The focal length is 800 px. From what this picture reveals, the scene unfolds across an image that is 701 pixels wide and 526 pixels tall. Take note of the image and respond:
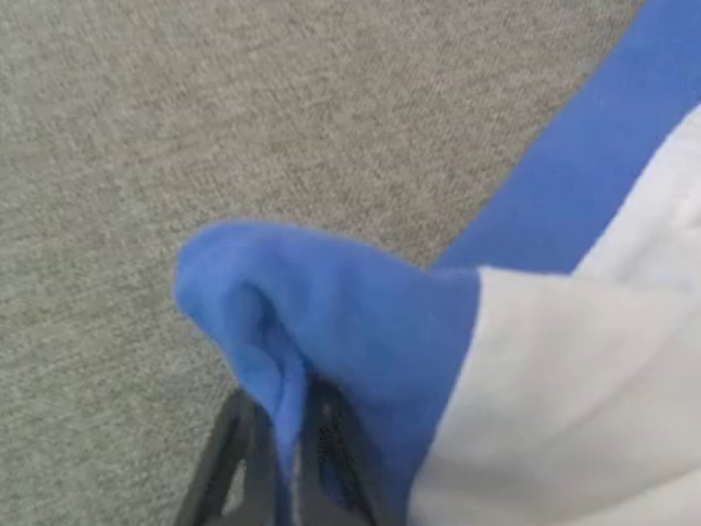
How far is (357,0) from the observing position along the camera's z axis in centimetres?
17.6

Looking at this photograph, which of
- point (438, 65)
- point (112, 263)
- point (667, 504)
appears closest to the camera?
point (667, 504)

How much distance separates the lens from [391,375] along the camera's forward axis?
0.101 meters

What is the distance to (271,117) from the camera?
0.154 meters

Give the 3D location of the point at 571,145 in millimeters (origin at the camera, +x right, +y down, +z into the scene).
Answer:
(39, -21, 146)

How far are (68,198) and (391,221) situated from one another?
0.190 ft

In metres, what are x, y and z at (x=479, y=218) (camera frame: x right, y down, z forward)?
(0.022, -0.007, 0.138)

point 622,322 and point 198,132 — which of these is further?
point 198,132

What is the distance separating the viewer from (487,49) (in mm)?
164

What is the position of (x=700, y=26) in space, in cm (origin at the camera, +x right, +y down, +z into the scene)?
(6.8, -4.6, 16.0)

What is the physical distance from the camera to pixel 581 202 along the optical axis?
13.7 centimetres

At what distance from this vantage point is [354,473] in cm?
8.4

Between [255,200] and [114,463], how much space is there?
52 millimetres

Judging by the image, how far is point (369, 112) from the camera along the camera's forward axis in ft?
0.509

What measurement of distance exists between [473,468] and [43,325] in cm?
7.1

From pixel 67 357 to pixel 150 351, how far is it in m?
0.013

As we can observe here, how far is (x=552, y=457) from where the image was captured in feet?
0.356

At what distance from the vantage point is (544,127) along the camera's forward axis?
0.152 m

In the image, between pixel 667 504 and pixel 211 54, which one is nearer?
pixel 667 504

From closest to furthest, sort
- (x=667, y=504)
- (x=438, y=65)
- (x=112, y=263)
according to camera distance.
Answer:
1. (x=667, y=504)
2. (x=112, y=263)
3. (x=438, y=65)

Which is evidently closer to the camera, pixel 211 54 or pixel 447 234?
pixel 447 234

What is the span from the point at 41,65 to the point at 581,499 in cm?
13.2

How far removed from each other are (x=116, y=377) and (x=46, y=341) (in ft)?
0.045
